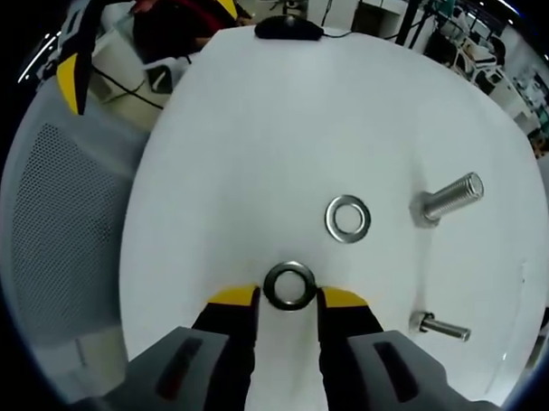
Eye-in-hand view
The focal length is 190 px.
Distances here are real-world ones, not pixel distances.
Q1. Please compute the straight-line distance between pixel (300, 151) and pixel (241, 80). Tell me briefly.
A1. approx 11.7 centimeters

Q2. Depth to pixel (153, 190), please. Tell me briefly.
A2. Close to 14.7 centimeters.

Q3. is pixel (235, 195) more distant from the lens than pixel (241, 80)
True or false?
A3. False.

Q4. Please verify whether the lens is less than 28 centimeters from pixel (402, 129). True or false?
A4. True.

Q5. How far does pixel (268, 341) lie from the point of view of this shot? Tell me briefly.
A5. Somewhere near 10.9 centimeters.

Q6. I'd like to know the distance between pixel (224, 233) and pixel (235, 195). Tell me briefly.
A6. They're about 2.9 centimeters apart.

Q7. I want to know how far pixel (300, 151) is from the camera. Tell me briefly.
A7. Pixel (300, 151) sits about 14.9 centimeters away.

